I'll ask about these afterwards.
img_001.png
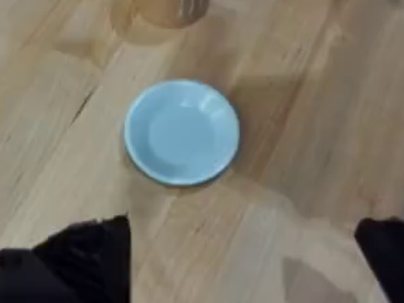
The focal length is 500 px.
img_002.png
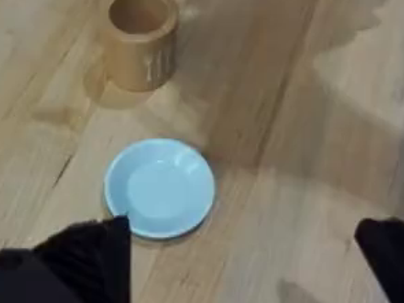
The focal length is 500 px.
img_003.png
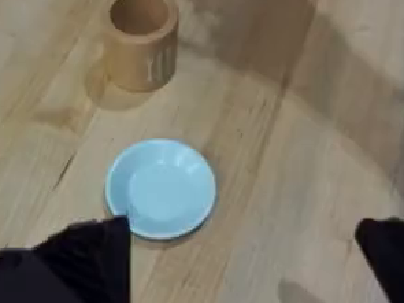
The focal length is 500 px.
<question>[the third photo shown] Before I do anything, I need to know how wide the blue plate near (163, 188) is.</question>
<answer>79 millimetres</answer>
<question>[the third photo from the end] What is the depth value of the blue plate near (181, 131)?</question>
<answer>349 millimetres</answer>
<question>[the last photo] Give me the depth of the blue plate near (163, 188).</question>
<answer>363 millimetres</answer>
